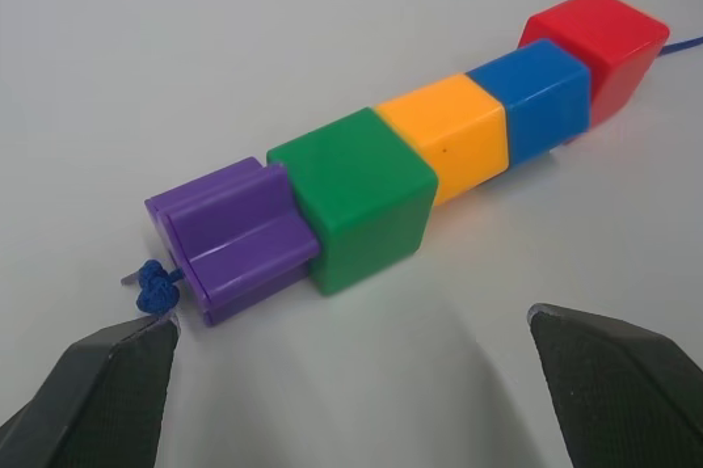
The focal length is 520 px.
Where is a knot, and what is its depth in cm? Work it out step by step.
Location: (154, 289)
Edges: (142, 267), (173, 307)
Apparent size = sqrt((173 - 142)^2 + (307 - 267)^2) = 51 px
Real size ≈ 1.4 cm
Depth = focal length * real size / apparent size = 520 * 1.4 / 51 = 14.3 cm
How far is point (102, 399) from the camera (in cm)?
6.7
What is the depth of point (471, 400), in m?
0.125
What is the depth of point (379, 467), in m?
0.117
